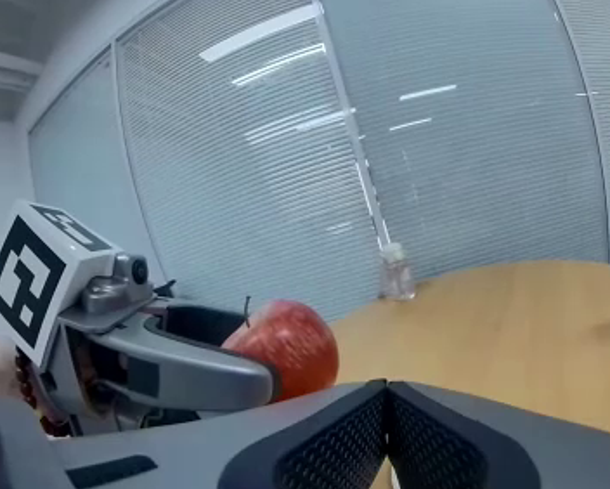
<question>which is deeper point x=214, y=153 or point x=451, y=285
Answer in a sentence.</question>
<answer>Point x=214, y=153, it's more distant.</answer>
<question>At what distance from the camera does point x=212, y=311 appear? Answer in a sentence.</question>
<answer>That's 8.4 in.</answer>
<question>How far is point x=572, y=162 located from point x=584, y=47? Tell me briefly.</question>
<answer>Estimated: 22.8 in.</answer>
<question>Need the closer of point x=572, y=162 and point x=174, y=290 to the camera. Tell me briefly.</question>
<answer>Point x=572, y=162, it seems.</answer>
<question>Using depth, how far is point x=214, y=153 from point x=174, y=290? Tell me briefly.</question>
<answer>Just about 26.4 in.</answer>
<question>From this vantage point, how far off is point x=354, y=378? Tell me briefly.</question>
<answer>About 19.8 in.</answer>
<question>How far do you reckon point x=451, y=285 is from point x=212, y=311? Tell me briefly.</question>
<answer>Approximately 29.0 in.</answer>
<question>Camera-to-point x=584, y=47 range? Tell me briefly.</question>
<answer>Looks like 21.9 in.</answer>
